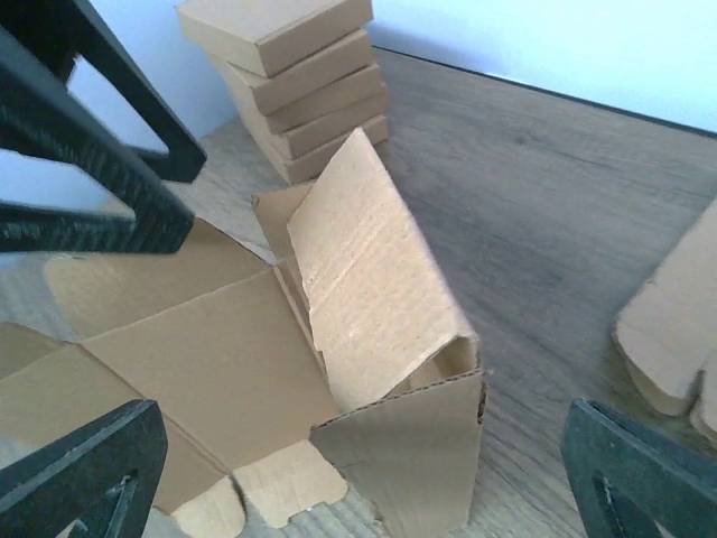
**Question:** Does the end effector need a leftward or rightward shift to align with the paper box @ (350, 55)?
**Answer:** Left

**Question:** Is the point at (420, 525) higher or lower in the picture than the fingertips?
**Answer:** Lower

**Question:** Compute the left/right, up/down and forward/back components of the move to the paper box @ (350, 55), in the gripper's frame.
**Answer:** 1.4 centimetres left, 8.1 centimetres up and 41.7 centimetres forward

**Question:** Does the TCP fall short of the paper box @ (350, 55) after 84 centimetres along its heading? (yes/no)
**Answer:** No

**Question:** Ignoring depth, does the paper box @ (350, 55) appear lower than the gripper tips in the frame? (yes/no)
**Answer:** No

